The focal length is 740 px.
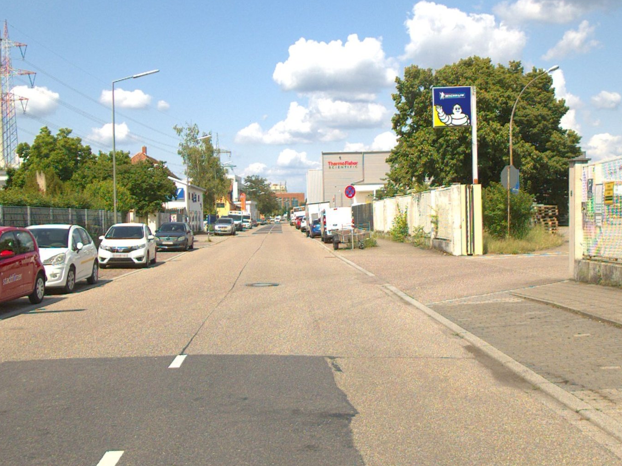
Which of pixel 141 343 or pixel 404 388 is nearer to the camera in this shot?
pixel 404 388

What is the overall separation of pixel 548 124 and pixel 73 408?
2172 inches

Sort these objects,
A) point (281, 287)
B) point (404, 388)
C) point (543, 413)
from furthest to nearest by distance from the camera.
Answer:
point (281, 287)
point (404, 388)
point (543, 413)

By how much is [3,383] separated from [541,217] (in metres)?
33.4

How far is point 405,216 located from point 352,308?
25522mm

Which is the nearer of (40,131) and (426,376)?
(426,376)

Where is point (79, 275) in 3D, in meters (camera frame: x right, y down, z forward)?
(-5.50, 0.95, 17.44)

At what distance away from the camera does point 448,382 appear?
23.1 feet

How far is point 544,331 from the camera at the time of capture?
982 cm

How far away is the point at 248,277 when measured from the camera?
63.1 feet

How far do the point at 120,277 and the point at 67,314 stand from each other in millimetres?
8443

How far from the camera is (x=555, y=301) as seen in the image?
12101 millimetres

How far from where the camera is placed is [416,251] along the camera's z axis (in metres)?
29.2

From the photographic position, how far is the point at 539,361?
800 cm

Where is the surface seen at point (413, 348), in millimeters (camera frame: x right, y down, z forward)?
(1212, 1318, 8870)

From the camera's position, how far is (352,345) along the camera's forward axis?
357 inches

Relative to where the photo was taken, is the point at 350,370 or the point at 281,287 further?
the point at 281,287

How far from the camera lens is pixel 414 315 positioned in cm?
1191

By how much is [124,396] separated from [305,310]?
6.14 metres

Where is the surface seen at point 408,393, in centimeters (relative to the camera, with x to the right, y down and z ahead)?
(88, 138, 670)

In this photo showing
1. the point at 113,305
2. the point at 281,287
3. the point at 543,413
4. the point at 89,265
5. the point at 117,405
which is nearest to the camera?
the point at 543,413

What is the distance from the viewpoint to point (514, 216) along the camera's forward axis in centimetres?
3099

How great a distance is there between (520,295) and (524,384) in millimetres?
6798
